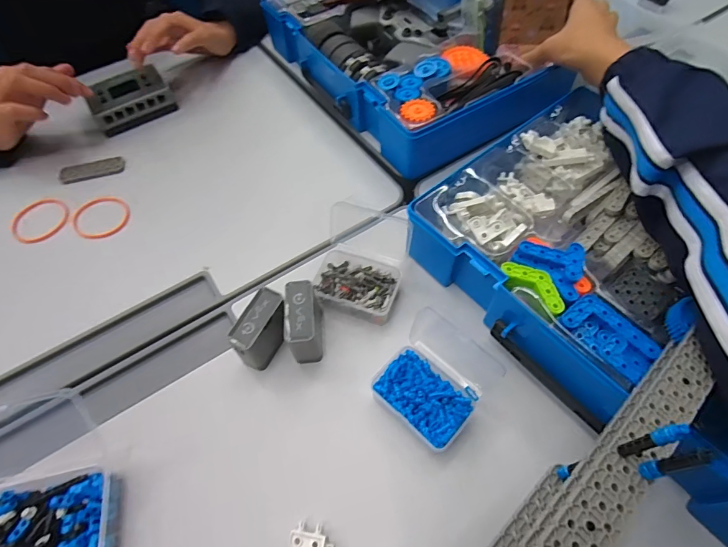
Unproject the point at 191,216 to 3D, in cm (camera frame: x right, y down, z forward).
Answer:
(-20.4, -6.7, 48.9)

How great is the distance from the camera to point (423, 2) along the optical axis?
62.6 centimetres

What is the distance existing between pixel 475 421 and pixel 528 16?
466mm

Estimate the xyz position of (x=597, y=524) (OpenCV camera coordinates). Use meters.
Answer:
(0.111, 0.119, 0.196)

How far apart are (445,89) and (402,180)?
0.383 ft

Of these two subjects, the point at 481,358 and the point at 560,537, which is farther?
the point at 481,358

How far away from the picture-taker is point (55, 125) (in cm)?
54.9

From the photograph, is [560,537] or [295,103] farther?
[295,103]

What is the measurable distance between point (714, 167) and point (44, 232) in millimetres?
611

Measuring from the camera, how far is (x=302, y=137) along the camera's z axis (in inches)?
21.17

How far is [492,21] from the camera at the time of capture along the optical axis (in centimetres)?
51.2

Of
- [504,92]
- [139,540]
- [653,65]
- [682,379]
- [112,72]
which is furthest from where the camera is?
[112,72]

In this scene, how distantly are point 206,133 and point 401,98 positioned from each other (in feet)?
0.892

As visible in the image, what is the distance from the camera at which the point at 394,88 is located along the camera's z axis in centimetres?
45.4

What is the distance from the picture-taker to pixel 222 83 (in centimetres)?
59.8

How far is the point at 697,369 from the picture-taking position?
0.825 feet

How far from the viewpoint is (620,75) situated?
1.124ft

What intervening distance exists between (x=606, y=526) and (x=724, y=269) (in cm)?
16.6

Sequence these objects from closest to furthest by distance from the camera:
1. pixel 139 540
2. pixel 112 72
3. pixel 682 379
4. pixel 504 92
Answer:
pixel 682 379
pixel 139 540
pixel 504 92
pixel 112 72

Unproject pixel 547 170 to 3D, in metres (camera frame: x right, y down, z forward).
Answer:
(0.173, -0.097, 0.391)

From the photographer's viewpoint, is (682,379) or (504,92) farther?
(504,92)

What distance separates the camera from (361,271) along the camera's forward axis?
0.386 meters

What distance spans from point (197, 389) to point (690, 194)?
0.406 metres
